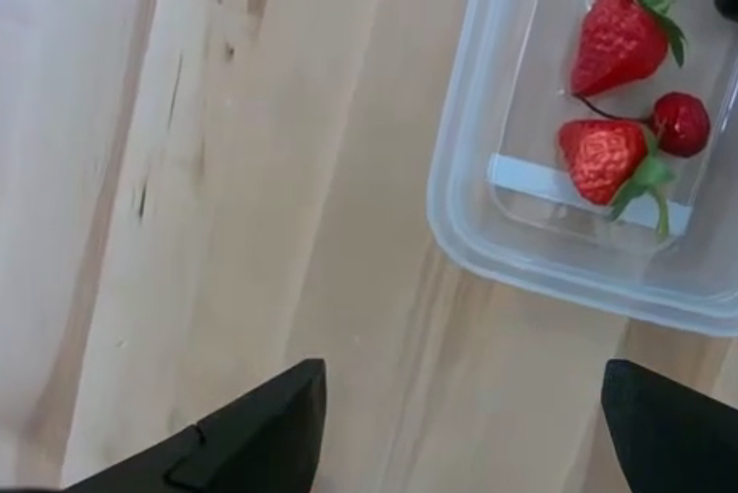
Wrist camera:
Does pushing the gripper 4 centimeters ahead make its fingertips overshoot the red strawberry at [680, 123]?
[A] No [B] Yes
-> A
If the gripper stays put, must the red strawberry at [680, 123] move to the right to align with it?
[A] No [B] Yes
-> A
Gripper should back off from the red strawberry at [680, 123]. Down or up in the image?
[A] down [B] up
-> A
